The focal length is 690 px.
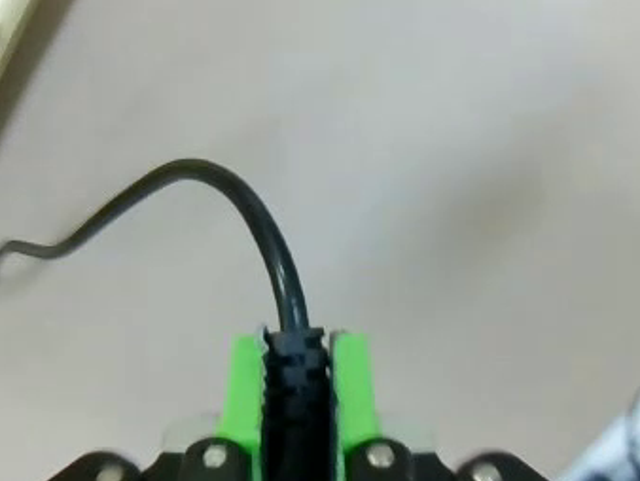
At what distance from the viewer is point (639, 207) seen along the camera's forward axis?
324 millimetres

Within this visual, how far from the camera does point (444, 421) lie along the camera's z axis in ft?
1.234

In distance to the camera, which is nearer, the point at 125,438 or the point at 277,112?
the point at 277,112

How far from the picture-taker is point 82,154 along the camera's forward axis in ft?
1.313

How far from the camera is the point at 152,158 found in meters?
0.388

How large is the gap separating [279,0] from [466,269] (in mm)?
173

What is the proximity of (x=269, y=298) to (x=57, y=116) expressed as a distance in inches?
6.82

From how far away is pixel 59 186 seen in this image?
1.343 ft

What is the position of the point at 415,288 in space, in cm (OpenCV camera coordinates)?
(5.1, 2.6, 36.4)

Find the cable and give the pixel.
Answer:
(231, 184)

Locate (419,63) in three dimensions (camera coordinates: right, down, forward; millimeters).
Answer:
(51, -89, 338)

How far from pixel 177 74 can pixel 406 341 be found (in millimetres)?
196

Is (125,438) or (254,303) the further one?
(125,438)

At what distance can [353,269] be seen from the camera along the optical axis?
0.371m

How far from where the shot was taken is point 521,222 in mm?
342

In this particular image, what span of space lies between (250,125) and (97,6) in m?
0.122

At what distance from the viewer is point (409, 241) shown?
1.179 feet

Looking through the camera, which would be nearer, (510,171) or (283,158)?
(510,171)
